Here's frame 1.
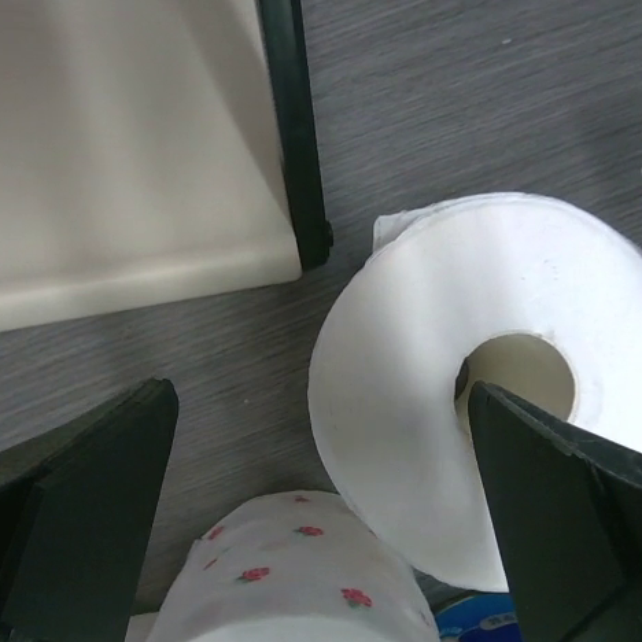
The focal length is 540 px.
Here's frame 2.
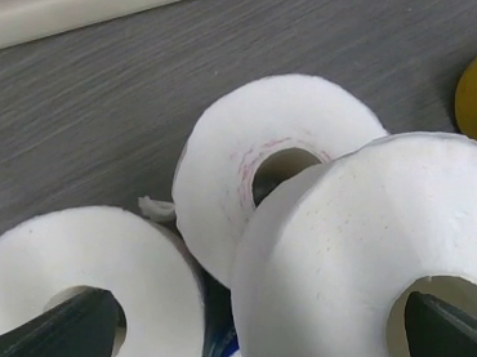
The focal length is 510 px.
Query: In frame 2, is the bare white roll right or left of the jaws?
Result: Right
